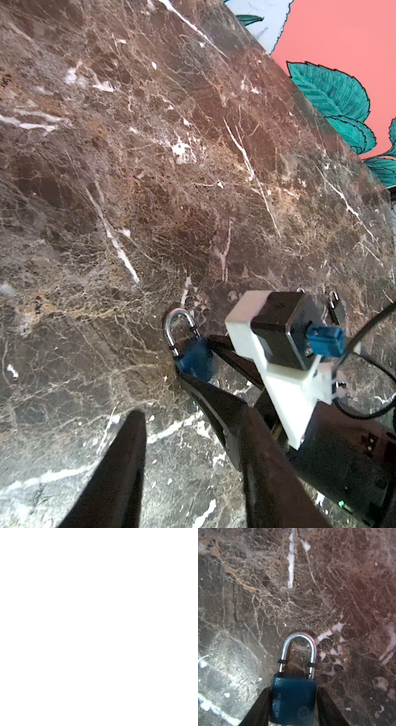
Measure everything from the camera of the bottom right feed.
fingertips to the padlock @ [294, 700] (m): 0.007
